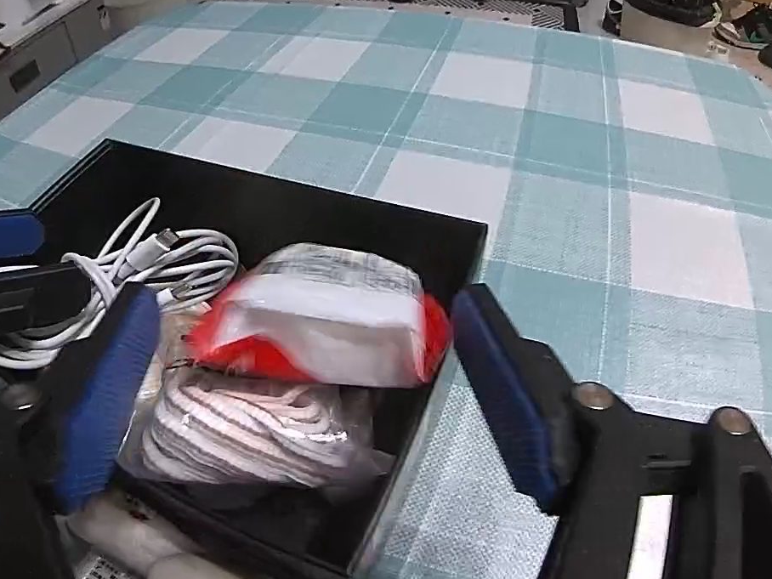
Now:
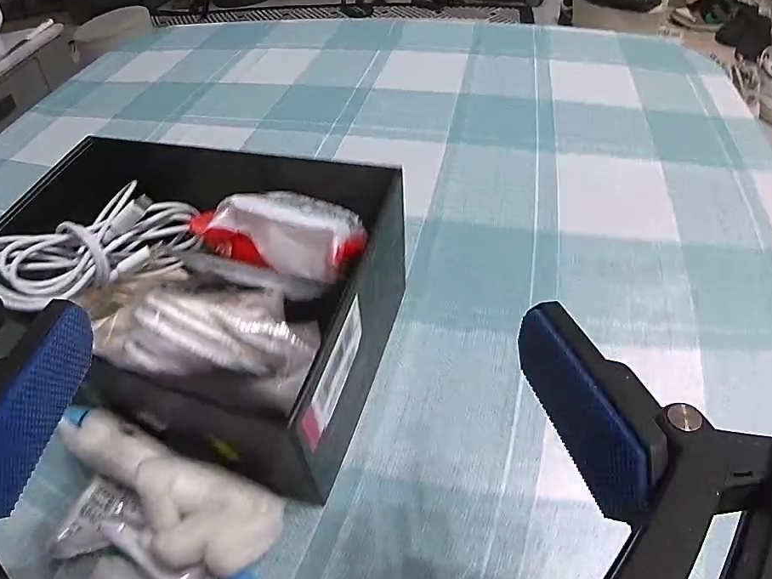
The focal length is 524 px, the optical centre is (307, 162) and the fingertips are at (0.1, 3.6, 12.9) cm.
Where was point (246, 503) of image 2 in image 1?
out of view
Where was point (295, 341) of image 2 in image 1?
[358, 451]
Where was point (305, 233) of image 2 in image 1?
[376, 329]
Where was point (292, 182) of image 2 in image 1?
[352, 225]
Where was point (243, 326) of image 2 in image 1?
[295, 435]
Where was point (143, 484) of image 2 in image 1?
out of view
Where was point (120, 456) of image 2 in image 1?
[131, 546]
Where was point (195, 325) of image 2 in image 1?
[234, 433]
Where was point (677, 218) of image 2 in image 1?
[750, 279]
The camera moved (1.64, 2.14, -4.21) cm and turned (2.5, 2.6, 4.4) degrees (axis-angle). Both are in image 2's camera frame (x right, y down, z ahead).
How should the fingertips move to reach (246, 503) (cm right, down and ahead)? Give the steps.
In image 1: out of view, so can't triangulate
Depth by eye ≈ 13.8 cm
Right of the camera ≈ -1.9 cm
Down from the camera ≈ 10.7 cm
Offset = (right, down, depth) − fingertips = (-1.9, 10.7, 13.8) − (0.1, 3.6, 12.9) = (-2.0, 7.1, 0.9) cm
Is that point where the fingertips would close? no
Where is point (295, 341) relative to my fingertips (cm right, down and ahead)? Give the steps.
In image 1: (358, 451)
Lens distortion: too large to triangulate
Depth by eye ≈ 15.2 cm
Right of the camera ≈ -0.4 cm
Down from the camera ≈ 5.4 cm
Offset = (right, down, depth) − fingertips = (-0.4, 5.4, 15.2) − (0.1, 3.6, 12.9) = (-0.5, 1.8, 2.3) cm
Is that point where the fingertips would close? no
